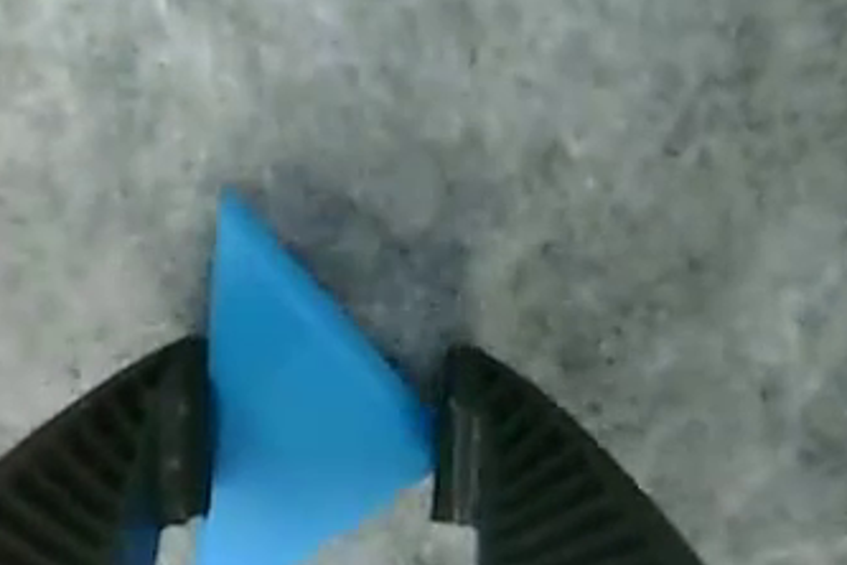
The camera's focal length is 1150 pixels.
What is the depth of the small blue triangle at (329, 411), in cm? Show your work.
Physical size ≈ 2.2 cm
Edges: (209, 406), (427, 416)
Apparent size = √((427 - 209)² + (416 - 406)²) = 218 px
Distance = focal length · physical size / apparent size = 1150 · 2.2 / 218 = 11.6 cm
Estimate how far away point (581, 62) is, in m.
0.111
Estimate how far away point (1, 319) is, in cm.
12.0
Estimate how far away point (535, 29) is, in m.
0.110
